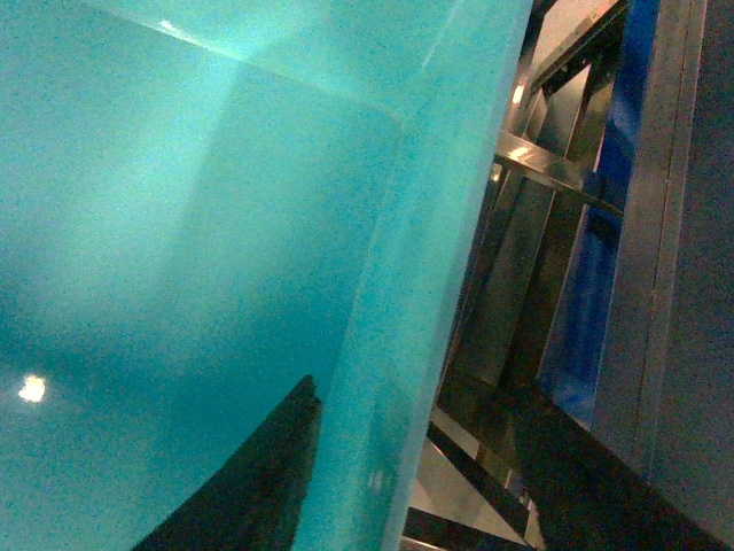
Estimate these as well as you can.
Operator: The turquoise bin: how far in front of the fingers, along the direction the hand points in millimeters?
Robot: 95 millimeters
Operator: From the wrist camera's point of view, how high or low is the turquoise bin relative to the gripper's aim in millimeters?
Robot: 17 millimeters up
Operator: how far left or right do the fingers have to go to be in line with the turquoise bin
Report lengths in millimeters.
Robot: 62 millimeters to the left
